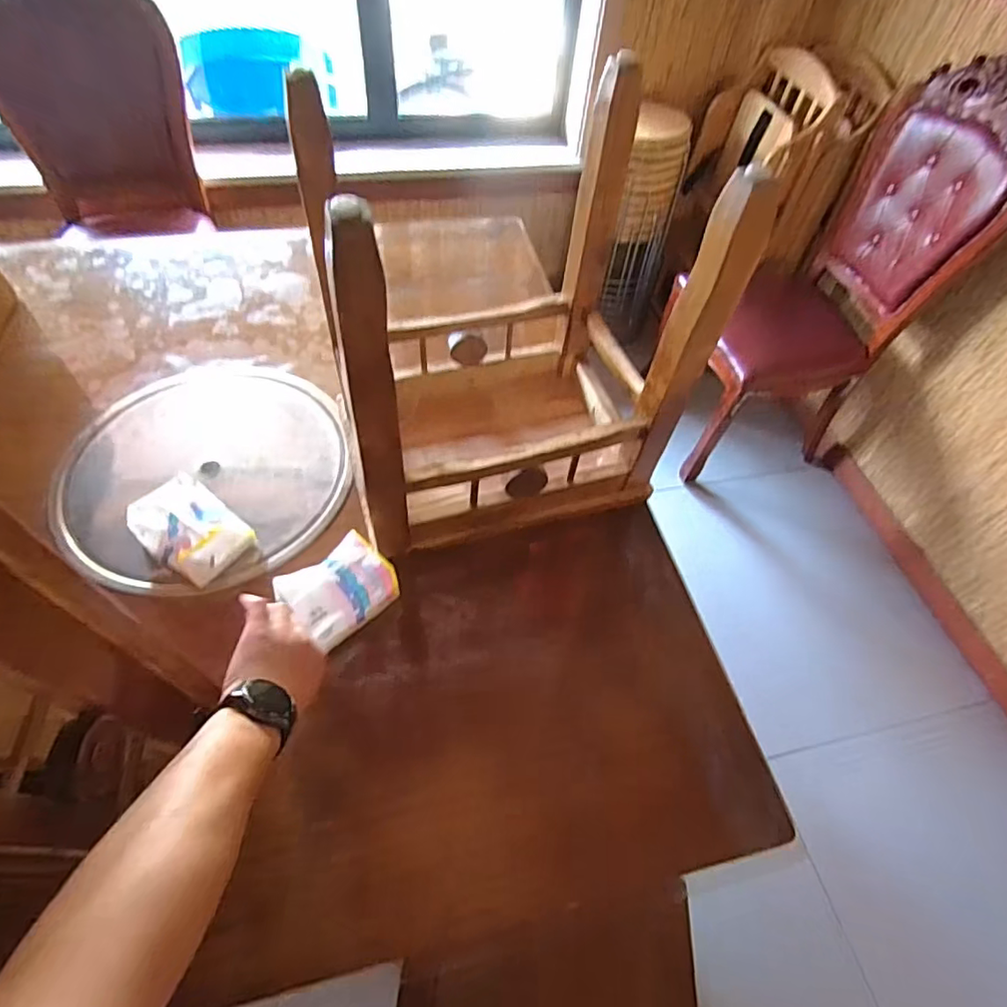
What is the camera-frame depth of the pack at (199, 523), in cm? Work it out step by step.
Edge pixels: (150, 491), (227, 569)
Actual size across the line of sight ≈ 13.3 cm
Size in pixels = √((227 − 150)² + (569 − 491)²) = 110 px
Focal length ≈ 560 px
Distance = focal length × actual size ÷ size in pixels = 560 × 13.3 ÷ 110 = 67.7 cm
